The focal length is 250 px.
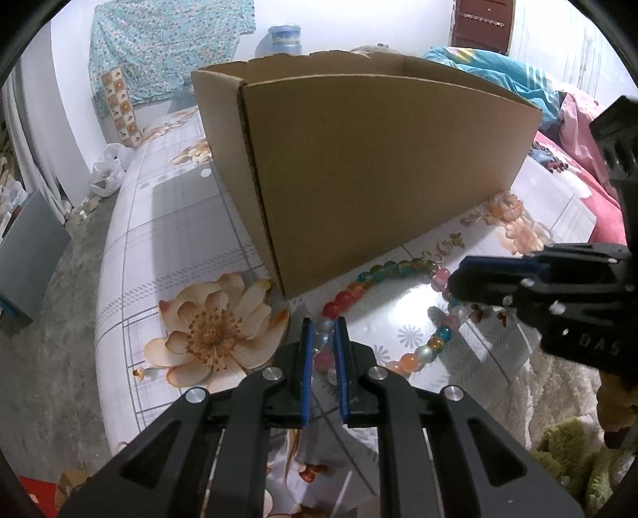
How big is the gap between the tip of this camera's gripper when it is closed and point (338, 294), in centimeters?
2.5

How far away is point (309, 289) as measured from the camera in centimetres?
14.4

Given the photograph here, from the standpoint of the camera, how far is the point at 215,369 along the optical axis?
0.371ft

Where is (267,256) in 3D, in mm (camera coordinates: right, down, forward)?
(-26, -6, 119)

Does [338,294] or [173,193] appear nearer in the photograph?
[338,294]

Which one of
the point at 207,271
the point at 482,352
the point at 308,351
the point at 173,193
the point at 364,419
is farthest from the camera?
the point at 173,193

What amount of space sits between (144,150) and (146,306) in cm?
33.2

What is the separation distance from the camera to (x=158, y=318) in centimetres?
12.9

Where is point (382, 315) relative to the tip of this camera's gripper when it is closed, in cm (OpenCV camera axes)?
(3.6, -0.8, 0.4)

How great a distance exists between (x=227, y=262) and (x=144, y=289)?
0.218 feet

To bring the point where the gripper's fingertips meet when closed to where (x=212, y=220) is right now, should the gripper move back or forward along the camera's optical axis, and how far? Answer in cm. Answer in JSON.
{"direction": "forward", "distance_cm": 5.2}

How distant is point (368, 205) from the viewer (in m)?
0.111

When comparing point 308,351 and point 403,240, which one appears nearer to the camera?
point 308,351

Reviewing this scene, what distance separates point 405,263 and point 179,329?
0.146 m

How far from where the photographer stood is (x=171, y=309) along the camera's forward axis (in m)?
0.133

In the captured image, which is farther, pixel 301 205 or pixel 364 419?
pixel 301 205

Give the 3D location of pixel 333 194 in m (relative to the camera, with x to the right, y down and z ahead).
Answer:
(0.005, -0.029, 0.094)

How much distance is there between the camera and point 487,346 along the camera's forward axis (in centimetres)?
11.9

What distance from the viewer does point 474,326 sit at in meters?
0.128

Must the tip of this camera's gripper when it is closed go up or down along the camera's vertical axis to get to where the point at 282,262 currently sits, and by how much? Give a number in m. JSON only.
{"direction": "up", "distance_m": 0.037}

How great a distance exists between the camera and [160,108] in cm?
130.0

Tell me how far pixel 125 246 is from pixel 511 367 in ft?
1.014

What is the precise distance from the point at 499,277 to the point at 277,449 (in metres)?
0.135

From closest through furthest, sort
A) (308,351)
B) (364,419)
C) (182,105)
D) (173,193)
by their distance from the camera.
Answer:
(364,419), (308,351), (173,193), (182,105)

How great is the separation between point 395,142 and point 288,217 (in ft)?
0.175

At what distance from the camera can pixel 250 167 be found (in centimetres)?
7.0

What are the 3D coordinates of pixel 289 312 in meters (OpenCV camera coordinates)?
(-0.017, 0.025, 0.137)
